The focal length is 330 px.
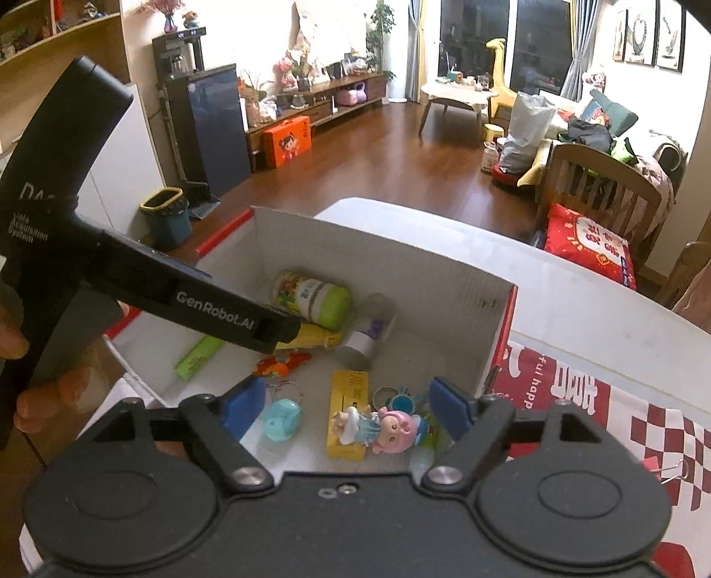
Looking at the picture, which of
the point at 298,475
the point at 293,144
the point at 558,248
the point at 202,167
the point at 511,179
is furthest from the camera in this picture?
the point at 293,144

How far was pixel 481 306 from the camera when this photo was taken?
0.919 ft

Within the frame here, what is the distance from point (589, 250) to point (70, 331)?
3.506 feet

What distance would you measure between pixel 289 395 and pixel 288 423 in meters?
0.042

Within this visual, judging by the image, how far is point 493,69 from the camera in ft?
10.525

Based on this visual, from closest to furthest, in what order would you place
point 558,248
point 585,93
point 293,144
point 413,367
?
point 413,367, point 558,248, point 293,144, point 585,93

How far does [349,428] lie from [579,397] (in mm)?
254

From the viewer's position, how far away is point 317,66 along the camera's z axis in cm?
267.5

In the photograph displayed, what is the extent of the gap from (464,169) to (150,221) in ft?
7.427

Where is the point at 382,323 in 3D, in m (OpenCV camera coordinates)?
(0.033, 0.019, 0.330)

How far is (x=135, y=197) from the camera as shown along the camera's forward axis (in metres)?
1.536

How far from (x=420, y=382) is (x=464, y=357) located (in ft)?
0.185

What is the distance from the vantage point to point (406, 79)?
12.333 ft

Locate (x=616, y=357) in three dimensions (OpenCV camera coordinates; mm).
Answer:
(336, 67, 312)

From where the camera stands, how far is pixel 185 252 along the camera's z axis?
169.3cm

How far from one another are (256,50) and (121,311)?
2.909m

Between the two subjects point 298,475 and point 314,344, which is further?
point 314,344

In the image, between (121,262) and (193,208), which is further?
(193,208)

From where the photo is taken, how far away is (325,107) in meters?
2.764

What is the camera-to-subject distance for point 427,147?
2688 millimetres

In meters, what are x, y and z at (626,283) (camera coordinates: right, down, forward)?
(0.807, -0.060, 0.711)

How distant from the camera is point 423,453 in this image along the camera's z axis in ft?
0.837

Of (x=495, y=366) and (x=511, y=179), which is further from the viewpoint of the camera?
(x=511, y=179)
